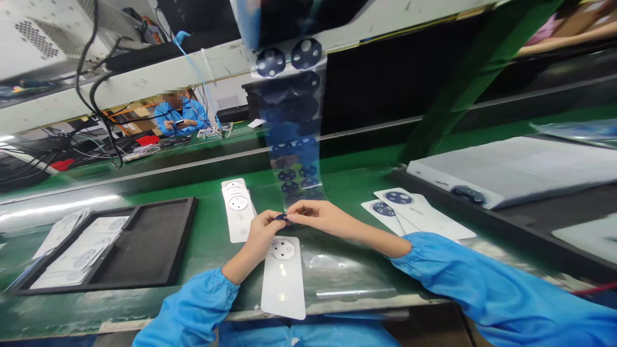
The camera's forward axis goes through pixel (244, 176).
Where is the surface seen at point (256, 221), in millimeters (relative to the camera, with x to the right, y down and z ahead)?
(26, 127, 327)

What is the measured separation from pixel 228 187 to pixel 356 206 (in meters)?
0.360

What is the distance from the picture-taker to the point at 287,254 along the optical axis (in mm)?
338

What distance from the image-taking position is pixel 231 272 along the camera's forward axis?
0.887ft

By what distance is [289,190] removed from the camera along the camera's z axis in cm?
43.9

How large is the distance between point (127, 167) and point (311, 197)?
1.317m

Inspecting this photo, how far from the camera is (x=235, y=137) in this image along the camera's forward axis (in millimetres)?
1027

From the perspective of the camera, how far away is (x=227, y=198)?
458 mm

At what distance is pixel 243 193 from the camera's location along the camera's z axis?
0.454 meters

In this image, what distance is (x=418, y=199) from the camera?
1.238 feet

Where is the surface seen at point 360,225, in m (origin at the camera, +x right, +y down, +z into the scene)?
(0.195, 0.110, 0.257)

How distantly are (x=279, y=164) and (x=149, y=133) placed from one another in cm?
158.1

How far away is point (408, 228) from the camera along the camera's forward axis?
1.082 ft

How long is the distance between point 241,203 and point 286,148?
0.232 m

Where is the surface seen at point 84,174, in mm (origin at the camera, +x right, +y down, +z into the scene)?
(-1180, -16, 1127)

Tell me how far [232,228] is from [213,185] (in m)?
0.262

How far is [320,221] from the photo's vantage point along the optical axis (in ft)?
0.915

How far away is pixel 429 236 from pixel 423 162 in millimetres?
259
